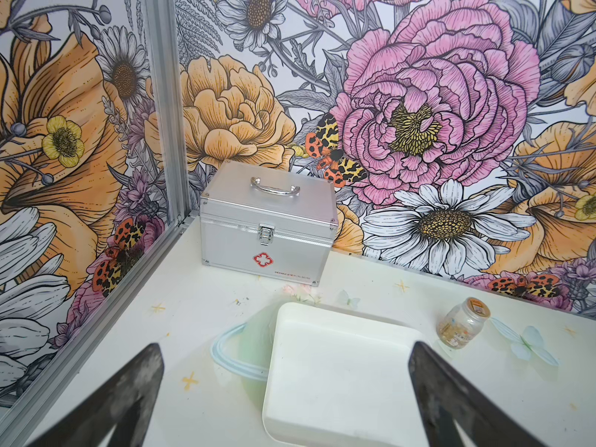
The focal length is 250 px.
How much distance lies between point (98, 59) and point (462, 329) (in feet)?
2.361

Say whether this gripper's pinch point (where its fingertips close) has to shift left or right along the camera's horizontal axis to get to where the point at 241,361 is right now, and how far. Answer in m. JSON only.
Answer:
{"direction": "left", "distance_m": 0.087}

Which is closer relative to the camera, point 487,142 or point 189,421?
point 189,421

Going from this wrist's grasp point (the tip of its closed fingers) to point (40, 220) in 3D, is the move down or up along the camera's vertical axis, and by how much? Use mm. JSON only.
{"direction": "up", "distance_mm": 51}

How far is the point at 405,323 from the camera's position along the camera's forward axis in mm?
516

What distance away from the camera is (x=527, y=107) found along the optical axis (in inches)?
17.16

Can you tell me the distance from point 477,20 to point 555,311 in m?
0.639

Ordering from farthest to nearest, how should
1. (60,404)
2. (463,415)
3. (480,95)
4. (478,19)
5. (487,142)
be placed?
(487,142)
(480,95)
(478,19)
(60,404)
(463,415)

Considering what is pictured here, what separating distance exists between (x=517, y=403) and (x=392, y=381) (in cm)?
22.0

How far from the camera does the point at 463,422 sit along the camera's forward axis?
7.2 cm

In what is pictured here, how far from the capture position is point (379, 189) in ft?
1.851

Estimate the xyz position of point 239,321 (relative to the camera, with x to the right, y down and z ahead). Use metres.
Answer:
(-0.106, 0.164, 0.450)

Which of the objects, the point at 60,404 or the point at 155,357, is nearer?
the point at 155,357

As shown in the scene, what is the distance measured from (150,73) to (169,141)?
13.0 centimetres

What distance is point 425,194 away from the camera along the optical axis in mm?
552

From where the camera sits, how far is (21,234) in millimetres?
300

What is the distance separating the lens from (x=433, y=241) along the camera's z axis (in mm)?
615

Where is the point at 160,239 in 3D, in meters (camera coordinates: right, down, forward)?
(-0.343, 0.037, 0.613)

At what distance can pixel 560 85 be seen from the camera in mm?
413

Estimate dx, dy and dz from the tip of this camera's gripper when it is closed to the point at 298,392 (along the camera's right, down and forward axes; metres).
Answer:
(0.003, 0.190, 0.289)

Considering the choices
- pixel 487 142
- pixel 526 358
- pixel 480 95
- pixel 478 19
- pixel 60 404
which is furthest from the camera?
pixel 526 358

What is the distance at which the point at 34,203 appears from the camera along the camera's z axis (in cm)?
30.6

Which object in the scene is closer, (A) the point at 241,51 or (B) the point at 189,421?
(B) the point at 189,421

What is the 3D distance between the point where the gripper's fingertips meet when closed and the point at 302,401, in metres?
0.345

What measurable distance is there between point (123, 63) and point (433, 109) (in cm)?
53.7

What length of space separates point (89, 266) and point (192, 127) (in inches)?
12.78

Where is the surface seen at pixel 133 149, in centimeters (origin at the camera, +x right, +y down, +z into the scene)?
(-31.2, -13.2, 46.1)
